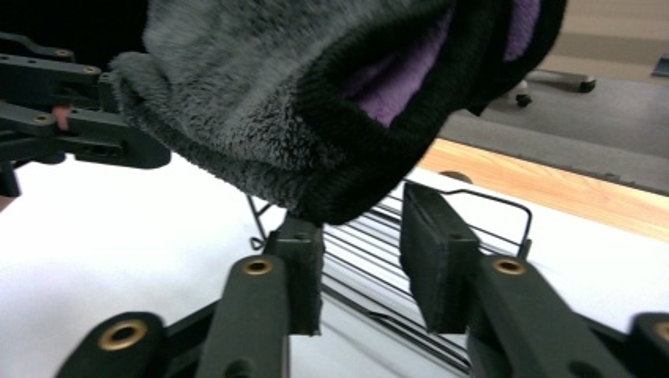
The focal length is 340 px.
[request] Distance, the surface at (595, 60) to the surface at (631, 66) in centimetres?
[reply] 9.7
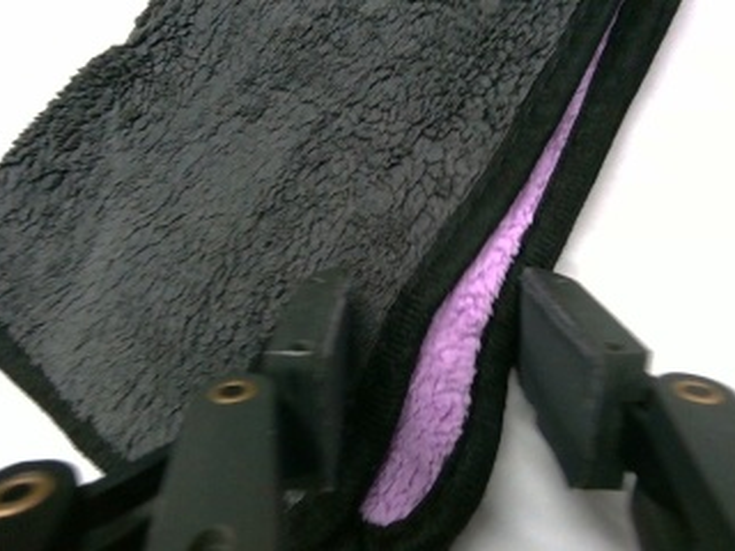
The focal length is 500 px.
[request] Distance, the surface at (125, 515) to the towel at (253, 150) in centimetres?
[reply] 10.8
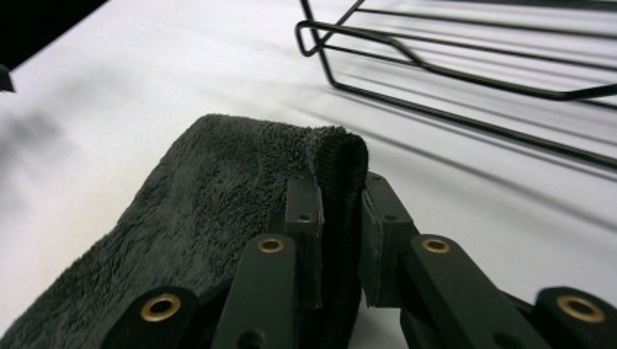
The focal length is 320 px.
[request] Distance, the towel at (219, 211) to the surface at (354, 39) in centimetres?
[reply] 16.3
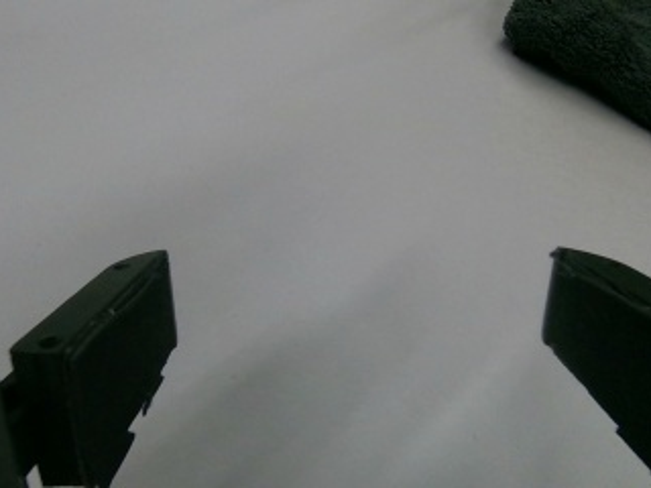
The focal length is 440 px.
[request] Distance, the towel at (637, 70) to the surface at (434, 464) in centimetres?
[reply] 21.6
